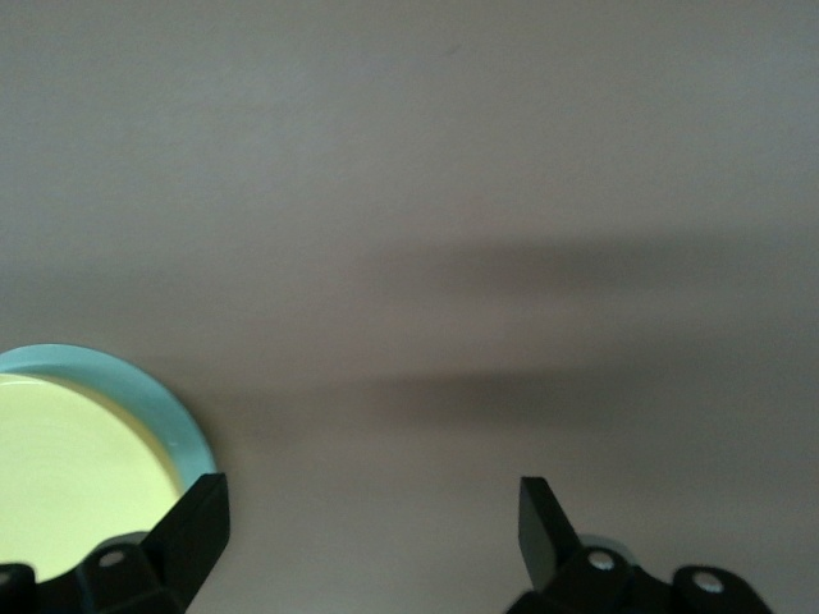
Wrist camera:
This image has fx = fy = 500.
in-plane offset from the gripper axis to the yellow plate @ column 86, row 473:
left 188 millimetres; down 57 millimetres
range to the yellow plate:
300 millimetres
